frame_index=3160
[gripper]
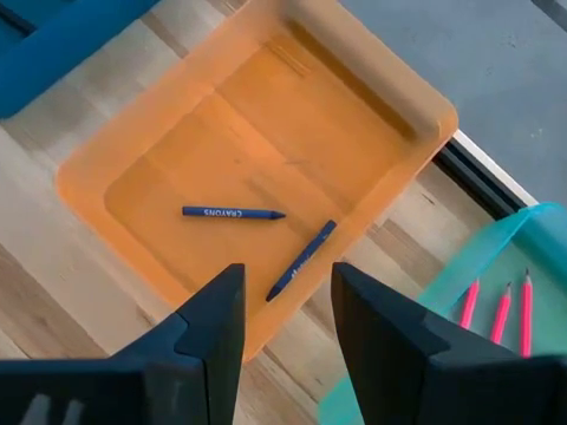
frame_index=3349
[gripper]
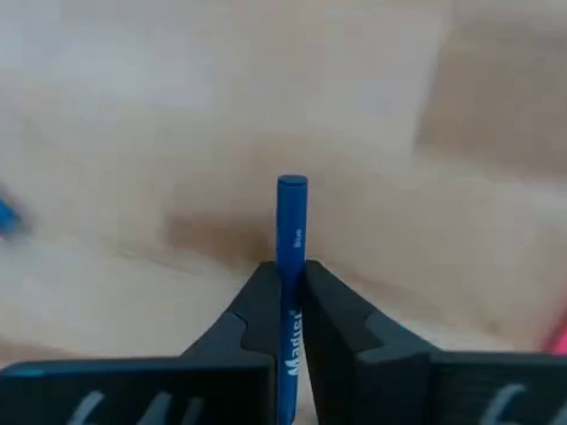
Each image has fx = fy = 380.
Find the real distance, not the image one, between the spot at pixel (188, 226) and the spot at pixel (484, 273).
9.1 centimetres.

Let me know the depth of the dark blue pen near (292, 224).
9.7 centimetres.

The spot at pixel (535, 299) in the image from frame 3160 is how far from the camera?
36.0 centimetres.

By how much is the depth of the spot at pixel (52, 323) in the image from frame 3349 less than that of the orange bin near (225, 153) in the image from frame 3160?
21.9 centimetres.

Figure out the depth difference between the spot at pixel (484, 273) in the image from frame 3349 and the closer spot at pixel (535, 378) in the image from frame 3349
8.3 centimetres.

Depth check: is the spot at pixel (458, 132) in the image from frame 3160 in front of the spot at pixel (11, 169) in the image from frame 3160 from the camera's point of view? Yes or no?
No.

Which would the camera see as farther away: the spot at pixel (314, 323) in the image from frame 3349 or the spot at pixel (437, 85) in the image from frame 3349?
The spot at pixel (437, 85) in the image from frame 3349.

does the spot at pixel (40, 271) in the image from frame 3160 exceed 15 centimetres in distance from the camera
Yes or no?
Yes.

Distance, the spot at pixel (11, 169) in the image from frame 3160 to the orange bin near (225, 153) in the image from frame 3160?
18.4 centimetres.

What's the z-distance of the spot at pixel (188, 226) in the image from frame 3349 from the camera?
11.4 centimetres.

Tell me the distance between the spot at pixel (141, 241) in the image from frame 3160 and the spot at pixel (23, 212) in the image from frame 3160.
10.1 centimetres.

